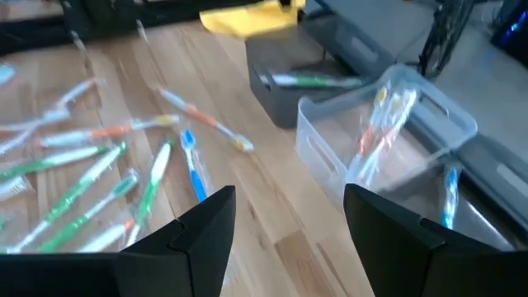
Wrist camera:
Quick check: does the green toothbrush located at (163,155) need to move right to match the stationary gripper's horizontal position?

Yes.

If the goal is to move the gripper toward the blue toothbrush located at (187,139), is the correct sideways direction left or right?

Left.

